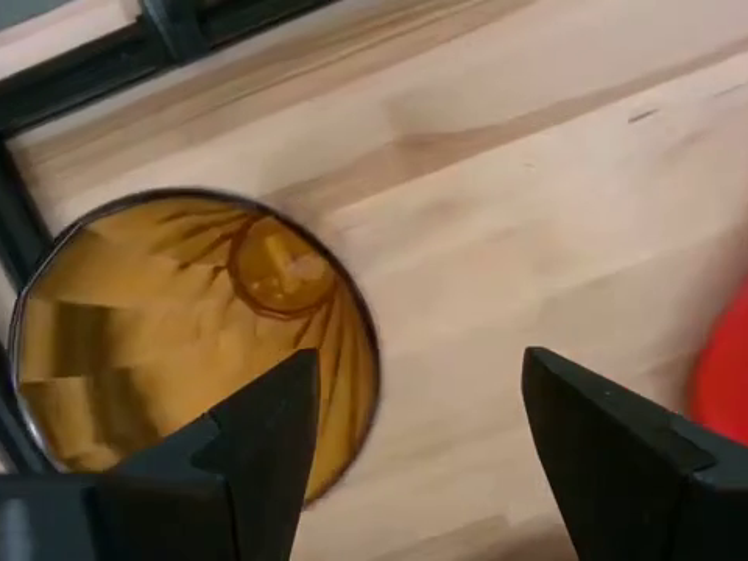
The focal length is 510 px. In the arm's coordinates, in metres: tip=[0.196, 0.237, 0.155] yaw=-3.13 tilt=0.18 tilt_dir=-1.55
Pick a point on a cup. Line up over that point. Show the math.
Cup: pixel (184, 351)
Going straight down, the gripper lands at: (402, 265)
Offset right in the picture ~ -0.126 m
Offset up in the picture ~ -0.050 m
Picture right, in the arm's axes = (cos(yaw), sin(yaw)) = (cos(-3.13), sin(-3.13)) = (-1.000, -0.012)
Picture up, in the arm's axes = (-sin(yaw), cos(yaw)) = (0.012, -1.000)
Move = offset right * picture right + offset up * picture up = -0.126 * (-1.000, -0.012) + (-0.050) * (0.012, -1.000) = (0.125, 0.052) m
Target = tip + move = (0.196, 0.237) + (0.125, 0.052) = (0.321, 0.289) m
Distance to move = sqrt(0.125**2 + 0.052**2) = 0.135 m
Already lined up (within 0.02 m)? 0.135 >= 0.02, so no
